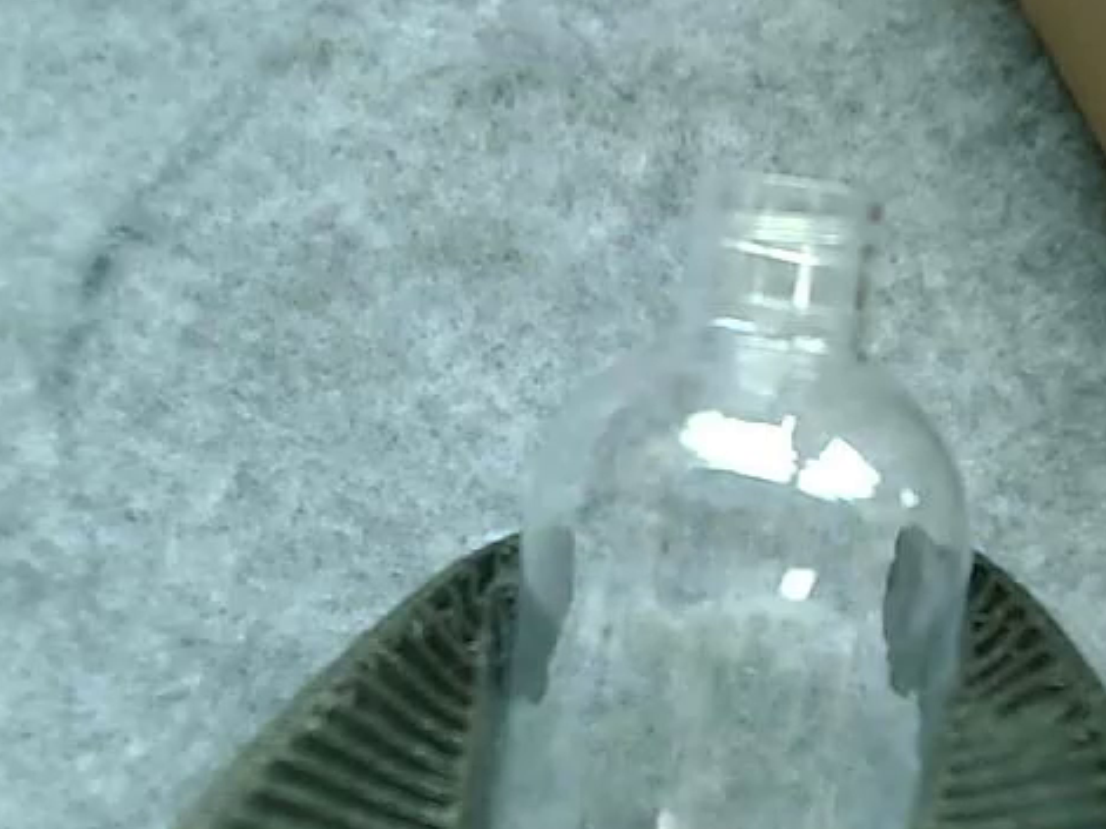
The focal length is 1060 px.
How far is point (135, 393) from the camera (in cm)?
14.6
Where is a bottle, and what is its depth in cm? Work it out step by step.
Location: (729, 672)
Opposite edges: (524, 531), (963, 593)
Apparent size = sqrt((963 - 524)^2 + (593 - 531)^2) = 443 px
Actual size: about 4.6 cm
Distance from the camera = focal length * actual size / apparent size = 1060 * 4.6 / 443 = 11.0 cm
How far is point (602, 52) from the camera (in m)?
0.161
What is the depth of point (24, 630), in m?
0.137
